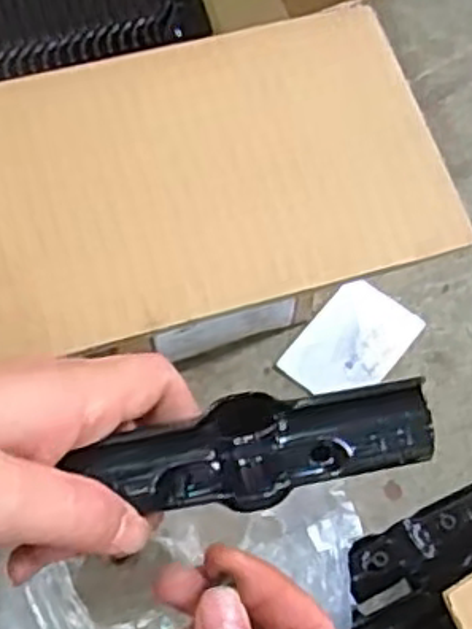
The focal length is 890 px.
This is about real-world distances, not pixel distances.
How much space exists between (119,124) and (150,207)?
4.3cm

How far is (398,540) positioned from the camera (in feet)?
1.843

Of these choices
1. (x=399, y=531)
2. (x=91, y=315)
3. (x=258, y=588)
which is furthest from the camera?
(x=399, y=531)

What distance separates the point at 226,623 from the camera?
0.281 metres

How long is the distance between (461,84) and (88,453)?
0.564 m

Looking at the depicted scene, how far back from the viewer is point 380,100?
0.398 meters

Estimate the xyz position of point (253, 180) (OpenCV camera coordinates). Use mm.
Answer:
(8, -56, 387)

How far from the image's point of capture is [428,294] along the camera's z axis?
66.8cm

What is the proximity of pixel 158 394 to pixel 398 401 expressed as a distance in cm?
8.5

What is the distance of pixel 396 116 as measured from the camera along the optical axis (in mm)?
395

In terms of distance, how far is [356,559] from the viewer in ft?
1.820

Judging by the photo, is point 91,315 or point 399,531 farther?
point 399,531

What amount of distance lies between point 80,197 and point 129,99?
54 mm

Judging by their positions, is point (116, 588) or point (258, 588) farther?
point (116, 588)

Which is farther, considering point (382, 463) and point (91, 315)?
point (91, 315)

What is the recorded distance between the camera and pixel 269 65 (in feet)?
1.346

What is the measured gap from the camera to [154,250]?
0.374 metres

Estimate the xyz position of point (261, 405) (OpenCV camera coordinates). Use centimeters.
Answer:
(0.9, 3.3, 31.6)

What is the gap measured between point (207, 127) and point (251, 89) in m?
0.027

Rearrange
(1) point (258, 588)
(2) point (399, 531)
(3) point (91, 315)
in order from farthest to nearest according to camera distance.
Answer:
(2) point (399, 531), (3) point (91, 315), (1) point (258, 588)

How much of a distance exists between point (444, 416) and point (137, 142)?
334 mm

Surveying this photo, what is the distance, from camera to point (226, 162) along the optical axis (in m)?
0.392

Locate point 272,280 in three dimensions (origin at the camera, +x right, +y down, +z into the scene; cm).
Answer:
(1.5, -1.3, 36.6)
